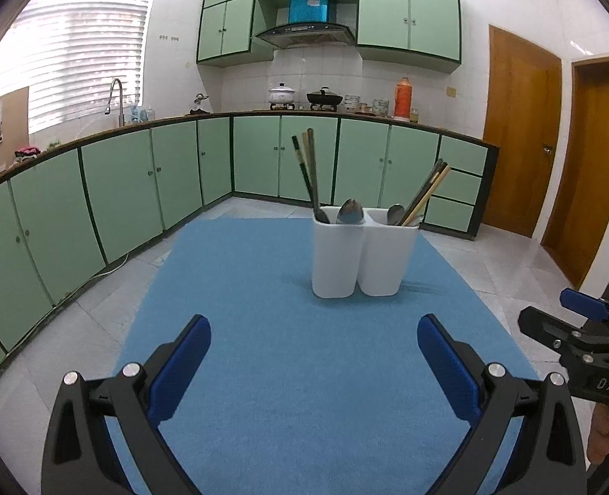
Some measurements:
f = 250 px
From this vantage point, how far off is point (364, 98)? around 193.6 cm
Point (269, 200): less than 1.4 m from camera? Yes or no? no
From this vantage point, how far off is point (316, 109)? around 188.7 cm
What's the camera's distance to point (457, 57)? around 115.4 cm
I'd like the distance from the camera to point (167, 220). around 150.7 cm
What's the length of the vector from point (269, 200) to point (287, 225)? around 164.1 cm
